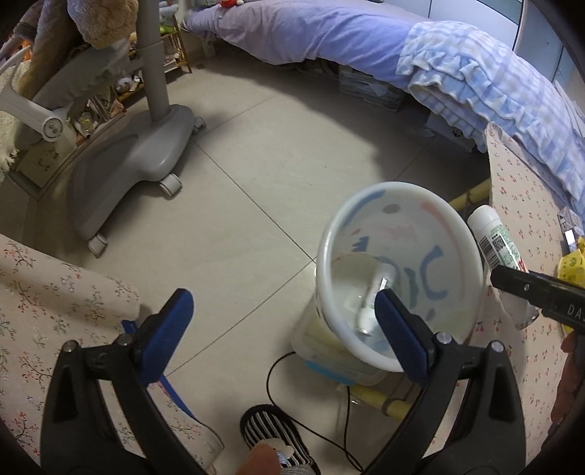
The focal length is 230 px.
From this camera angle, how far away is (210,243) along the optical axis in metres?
0.535

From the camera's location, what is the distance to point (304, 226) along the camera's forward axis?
1.773 ft

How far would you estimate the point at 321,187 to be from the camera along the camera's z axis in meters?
0.590

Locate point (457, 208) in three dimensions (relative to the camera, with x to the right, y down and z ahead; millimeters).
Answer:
(405, -51, 408)

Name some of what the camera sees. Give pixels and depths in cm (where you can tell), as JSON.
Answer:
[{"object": "black cable", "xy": [268, 383]}, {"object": "bed", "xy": [365, 40]}, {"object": "white trash bin", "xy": [402, 279], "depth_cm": 31.9}, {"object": "striped slipper", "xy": [274, 434]}, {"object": "white AD bottle", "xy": [369, 311]}]

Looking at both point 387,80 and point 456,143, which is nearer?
point 387,80

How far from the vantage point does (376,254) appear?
1.138 ft

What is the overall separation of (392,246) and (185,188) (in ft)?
1.875

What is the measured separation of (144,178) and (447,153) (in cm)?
104.1

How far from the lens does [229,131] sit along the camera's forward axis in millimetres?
723

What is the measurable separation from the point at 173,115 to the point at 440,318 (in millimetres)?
848

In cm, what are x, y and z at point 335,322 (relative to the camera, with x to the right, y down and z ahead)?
(3.9, 7.0, 15.8)

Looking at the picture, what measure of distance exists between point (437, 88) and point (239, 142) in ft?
1.972

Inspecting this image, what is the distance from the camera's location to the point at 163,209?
23.24 inches

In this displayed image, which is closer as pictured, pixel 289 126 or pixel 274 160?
pixel 274 160

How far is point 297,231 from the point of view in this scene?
0.536 m

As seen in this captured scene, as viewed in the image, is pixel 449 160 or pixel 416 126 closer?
pixel 449 160

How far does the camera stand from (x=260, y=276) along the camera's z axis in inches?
19.41
